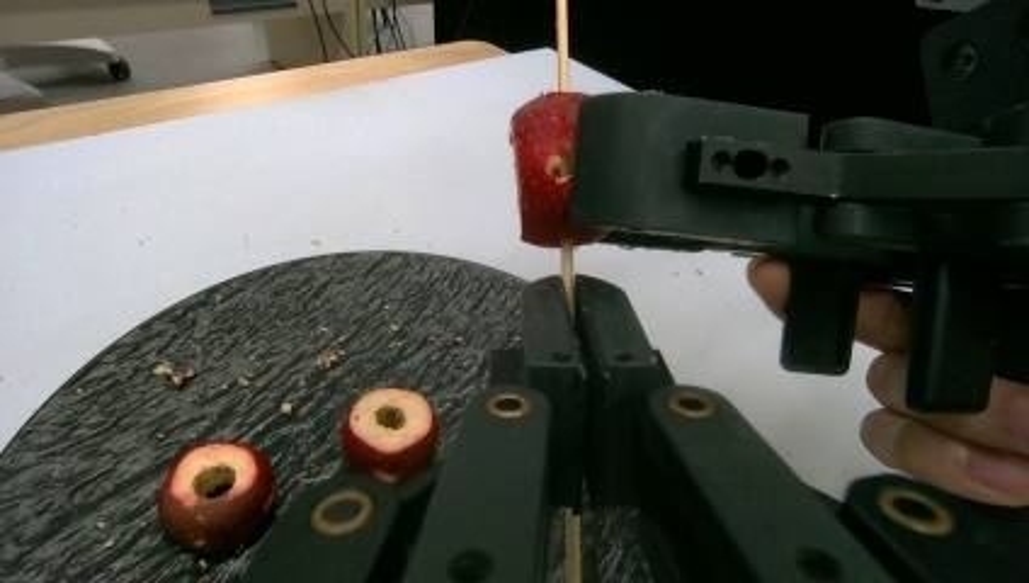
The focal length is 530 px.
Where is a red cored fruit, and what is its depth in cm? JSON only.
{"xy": [217, 499], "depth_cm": 14.5}
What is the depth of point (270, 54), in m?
1.69
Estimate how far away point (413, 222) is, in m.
0.29
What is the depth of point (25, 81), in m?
1.44
